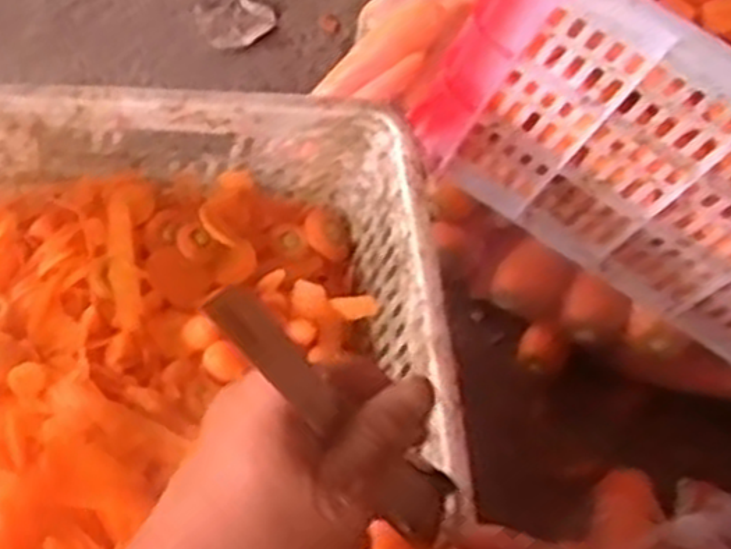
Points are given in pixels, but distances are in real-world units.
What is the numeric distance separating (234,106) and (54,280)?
204 mm

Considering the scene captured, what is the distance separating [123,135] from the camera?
819mm

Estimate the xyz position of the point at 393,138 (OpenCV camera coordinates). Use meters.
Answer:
(0.019, -0.104, 0.830)

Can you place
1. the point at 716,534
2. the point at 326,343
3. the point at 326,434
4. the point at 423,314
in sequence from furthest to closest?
the point at 716,534 > the point at 326,343 > the point at 423,314 > the point at 326,434

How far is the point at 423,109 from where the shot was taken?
0.94 metres

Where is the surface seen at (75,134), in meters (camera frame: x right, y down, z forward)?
(-0.227, -0.111, 0.809)

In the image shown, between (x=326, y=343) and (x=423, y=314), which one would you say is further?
(x=326, y=343)

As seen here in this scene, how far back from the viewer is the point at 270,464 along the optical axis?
1.297 feet

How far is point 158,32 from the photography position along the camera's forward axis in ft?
3.72

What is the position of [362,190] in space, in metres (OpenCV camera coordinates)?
(-0.004, -0.070, 0.898)

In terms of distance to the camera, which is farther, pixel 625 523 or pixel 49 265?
pixel 625 523

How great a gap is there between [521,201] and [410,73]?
6.58 inches

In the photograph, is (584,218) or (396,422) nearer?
(396,422)

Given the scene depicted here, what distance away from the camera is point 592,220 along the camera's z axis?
0.93 meters

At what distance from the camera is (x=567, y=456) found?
1016mm

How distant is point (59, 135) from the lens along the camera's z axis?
81.1cm

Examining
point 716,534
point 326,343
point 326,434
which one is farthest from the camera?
point 716,534

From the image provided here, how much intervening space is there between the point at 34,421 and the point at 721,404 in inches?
24.59

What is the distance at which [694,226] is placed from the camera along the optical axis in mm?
880

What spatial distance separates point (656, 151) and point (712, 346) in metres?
0.21

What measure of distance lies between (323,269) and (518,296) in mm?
208

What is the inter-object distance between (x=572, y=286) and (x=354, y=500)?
62.2 centimetres

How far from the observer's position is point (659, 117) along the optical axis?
847mm
